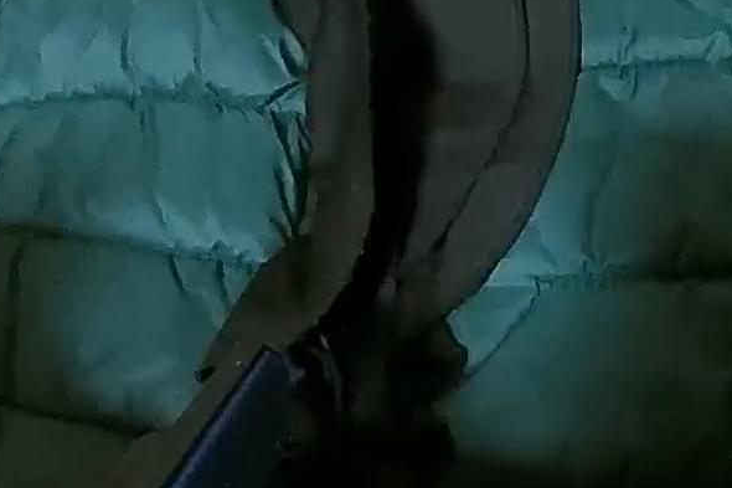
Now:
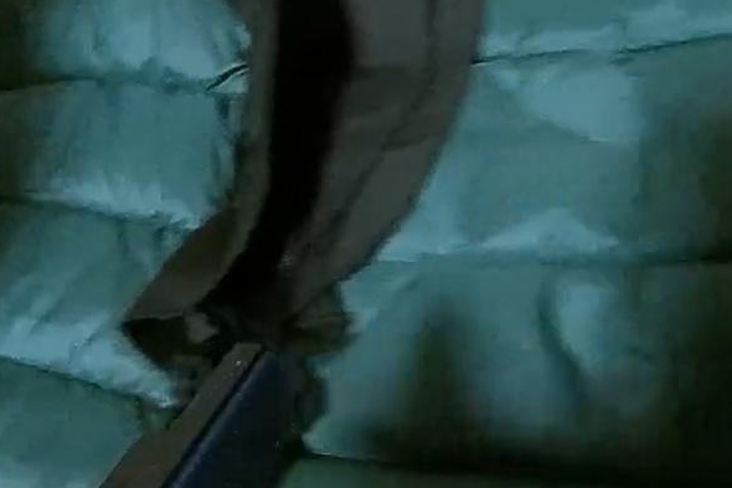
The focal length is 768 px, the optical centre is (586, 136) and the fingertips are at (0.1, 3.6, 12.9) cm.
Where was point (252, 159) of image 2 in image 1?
[326, 181]
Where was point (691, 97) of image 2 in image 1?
out of view
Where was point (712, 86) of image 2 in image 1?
out of view
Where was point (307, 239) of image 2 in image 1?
[405, 266]
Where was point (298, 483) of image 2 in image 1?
out of view
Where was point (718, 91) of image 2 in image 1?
out of view
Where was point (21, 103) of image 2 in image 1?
[37, 125]
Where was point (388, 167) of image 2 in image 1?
[491, 186]
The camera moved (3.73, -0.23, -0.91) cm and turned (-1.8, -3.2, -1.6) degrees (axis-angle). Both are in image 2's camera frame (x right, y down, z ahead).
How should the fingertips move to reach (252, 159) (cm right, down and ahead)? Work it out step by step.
Same point in image 1: (326, 181)
Lens distortion: too large to triangulate
Depth ≈ 18.2 cm
Right of the camera ≈ -8.5 cm
Down from the camera ≈ 0.6 cm
From the fingertips = (right, down, depth) - fingertips = (-8.5, 0.6, 18.2) - (0.1, 3.6, 12.9) = (-8.6, -3.0, 5.3) cm
Between the fingers? no
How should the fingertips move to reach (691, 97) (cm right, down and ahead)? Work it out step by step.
Same point in image 1: out of view, so can't triangulate
Depth ≈ 17.3 cm
Right of the camera = (x - centre x) · depth / focal length = (691 - 586) · 17.3 / 768 = 2.4 cm
Down from the camera = (y - centre y) · depth / focal length = (97 - 136) · 17.3 / 768 = -0.9 cm
From the fingertips = (right, down, depth) - fingertips = (2.4, -0.9, 17.3) - (0.1, 3.6, 12.9) = (2.3, -4.5, 4.4) cm
Between the fingers? no
